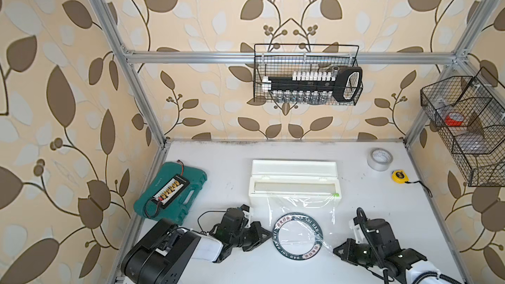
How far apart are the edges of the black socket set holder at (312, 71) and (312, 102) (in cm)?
10.4
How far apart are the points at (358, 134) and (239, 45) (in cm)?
68.4
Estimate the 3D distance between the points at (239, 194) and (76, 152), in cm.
54.3
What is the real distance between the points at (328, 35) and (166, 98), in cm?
68.6
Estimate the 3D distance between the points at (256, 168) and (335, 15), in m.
0.60
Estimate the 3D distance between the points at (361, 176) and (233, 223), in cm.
62.3
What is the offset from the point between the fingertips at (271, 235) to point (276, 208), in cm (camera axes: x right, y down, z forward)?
1.7, -9.2, 2.0
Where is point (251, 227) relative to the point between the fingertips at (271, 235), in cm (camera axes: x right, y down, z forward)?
-6.7, -4.4, -6.7
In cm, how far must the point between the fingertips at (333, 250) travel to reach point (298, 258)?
11.9
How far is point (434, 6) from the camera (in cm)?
81.8
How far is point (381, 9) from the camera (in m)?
0.83
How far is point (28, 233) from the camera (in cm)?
59.1
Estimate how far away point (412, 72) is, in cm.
99.1
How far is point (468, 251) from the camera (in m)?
0.91
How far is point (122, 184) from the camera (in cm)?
95.5
